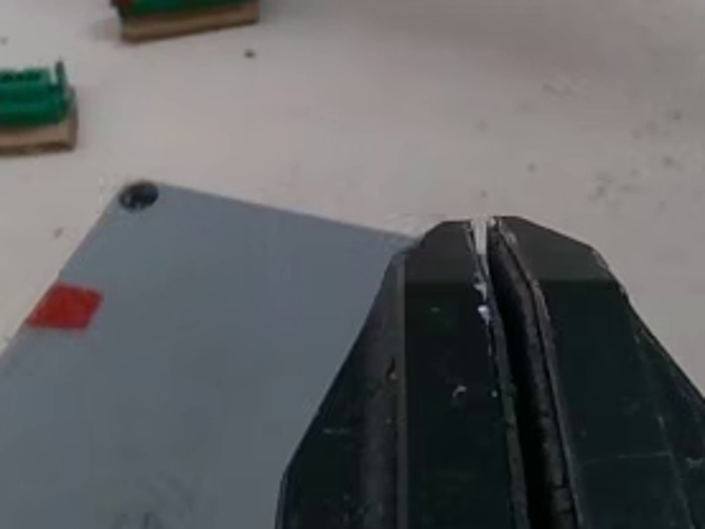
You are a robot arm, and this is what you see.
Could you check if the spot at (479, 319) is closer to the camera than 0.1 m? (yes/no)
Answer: yes
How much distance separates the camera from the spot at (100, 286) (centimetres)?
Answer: About 17.3 cm.
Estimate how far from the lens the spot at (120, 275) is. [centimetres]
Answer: Approximately 17.5 cm.
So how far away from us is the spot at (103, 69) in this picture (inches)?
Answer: Roughly 12.0 in.
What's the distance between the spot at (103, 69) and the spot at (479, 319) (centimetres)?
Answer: About 25.5 cm.
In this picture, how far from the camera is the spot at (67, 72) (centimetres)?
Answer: Maybe 30.5 cm.
